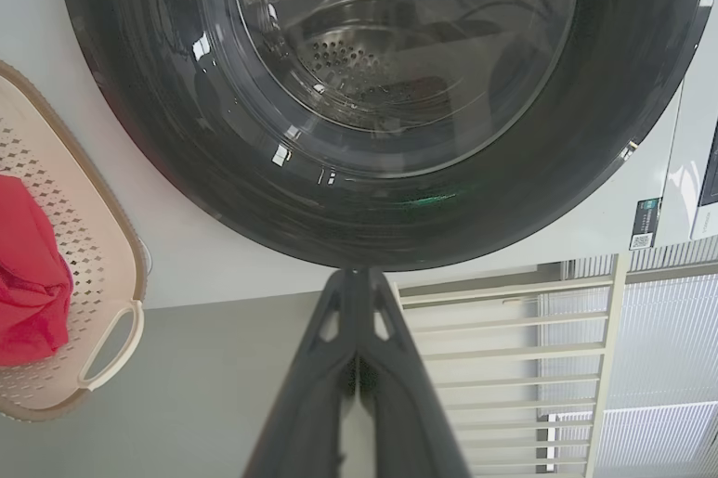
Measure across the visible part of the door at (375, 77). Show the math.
True size ≈ 49.6 cm
Edge pixels: (95, 77), (683, 77)
Size in pixels = 683 - 95 = 588 px
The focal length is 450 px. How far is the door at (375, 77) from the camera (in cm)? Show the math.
Depth = focal length * true size / size in pixels = 450 * 49.6 / 588 = 38.0 cm
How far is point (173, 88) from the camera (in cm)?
40.6
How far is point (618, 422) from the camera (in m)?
2.290
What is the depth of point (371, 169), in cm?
48.2
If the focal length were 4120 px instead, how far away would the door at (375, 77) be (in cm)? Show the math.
Depth = focal length * true size / size in pixels = 4120 * 49.6 / 588 = 347.5 cm
